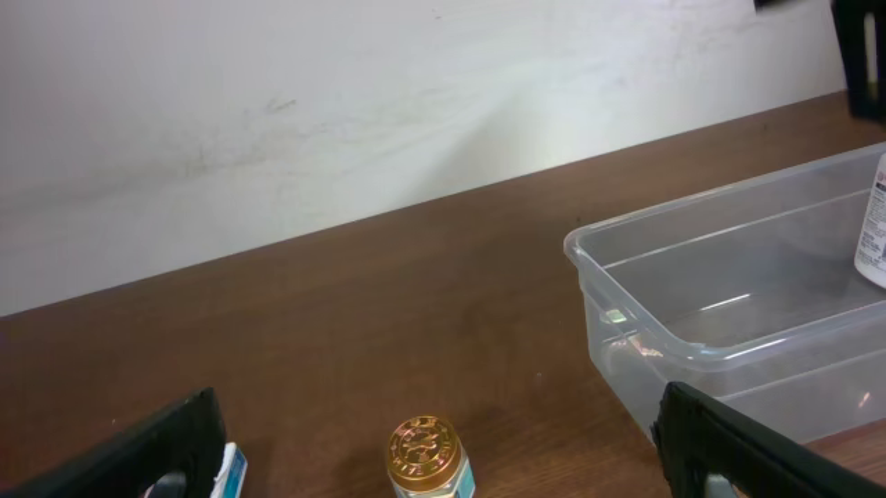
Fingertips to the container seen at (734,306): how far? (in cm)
33.5 centimeters
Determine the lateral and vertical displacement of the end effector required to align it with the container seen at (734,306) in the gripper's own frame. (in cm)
22.3 centimeters to the right and 11.9 centimeters down
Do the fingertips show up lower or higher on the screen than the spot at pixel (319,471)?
higher
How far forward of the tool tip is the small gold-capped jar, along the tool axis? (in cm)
7.7 centimeters
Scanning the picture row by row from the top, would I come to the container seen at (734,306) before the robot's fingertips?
yes
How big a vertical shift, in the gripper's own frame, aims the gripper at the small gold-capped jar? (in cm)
11.8 centimeters down
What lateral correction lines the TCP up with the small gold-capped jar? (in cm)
0.7 centimeters to the left
